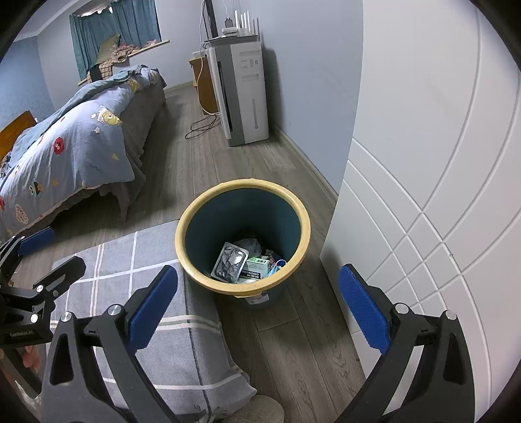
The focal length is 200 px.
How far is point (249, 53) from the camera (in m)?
0.71
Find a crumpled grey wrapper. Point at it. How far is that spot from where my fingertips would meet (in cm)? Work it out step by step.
Where the fingertips would meet: pixel (259, 268), depth ≈ 12.9 cm
Crumpled grey wrapper: pixel (229, 262), depth ≈ 48.1 cm
Forward = object depth − fingertip depth = 48.1 − 12.9 = 35.2 cm
Right of the fingertips ≈ -7.1 cm
Down from the fingertips ≈ 8.4 cm
Straight-line distance = √(forward² + right² + down²) = √(35.2² + (-7.1)² + 8.4²) = 36.9 cm
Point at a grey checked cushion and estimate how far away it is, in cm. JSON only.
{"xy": [169, 325], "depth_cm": 28.3}
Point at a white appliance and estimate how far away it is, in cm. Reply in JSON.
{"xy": [242, 91], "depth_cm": 84.7}
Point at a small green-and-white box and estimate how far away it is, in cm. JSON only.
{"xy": [256, 268], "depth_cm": 47.6}
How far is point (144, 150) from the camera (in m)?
1.20
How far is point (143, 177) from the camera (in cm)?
85.1
